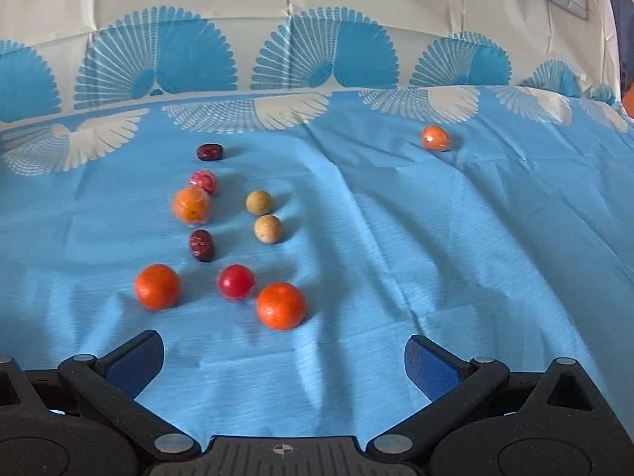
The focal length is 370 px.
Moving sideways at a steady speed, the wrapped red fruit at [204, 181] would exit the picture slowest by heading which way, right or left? right
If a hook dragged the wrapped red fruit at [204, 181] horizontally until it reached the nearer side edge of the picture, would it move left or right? left
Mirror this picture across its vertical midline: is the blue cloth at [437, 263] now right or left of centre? left
